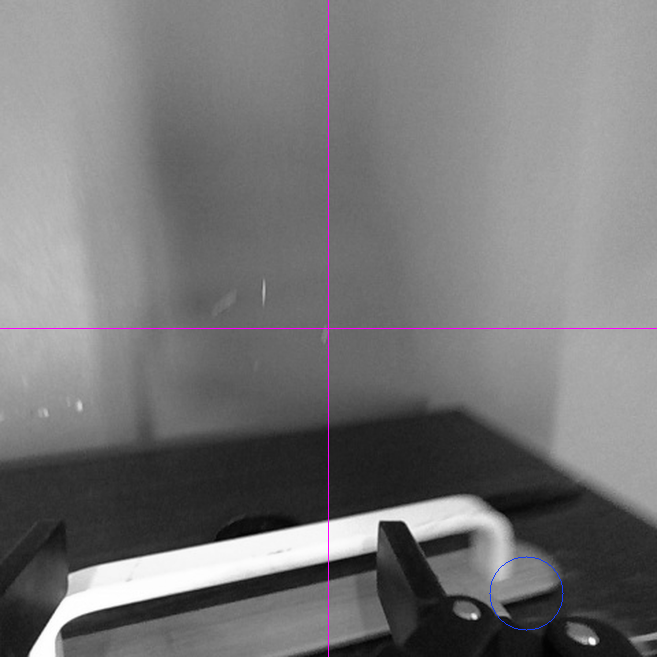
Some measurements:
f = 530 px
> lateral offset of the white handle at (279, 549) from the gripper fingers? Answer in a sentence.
The left/right gap between the gripper fingers and the white handle at (279, 549) measures 1.8 cm right.
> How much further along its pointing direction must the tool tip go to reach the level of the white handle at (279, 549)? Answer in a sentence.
In the gripper's forward direction, the gap from the tips to the white handle at (279, 549) measures 0.9 cm.
